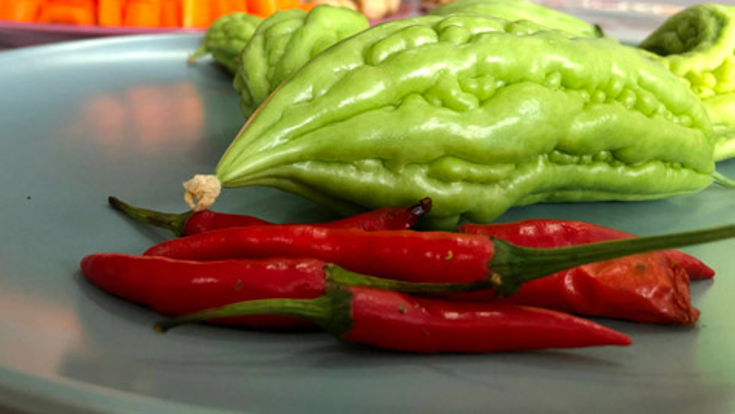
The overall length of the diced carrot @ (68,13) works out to 2.9 centimetres.
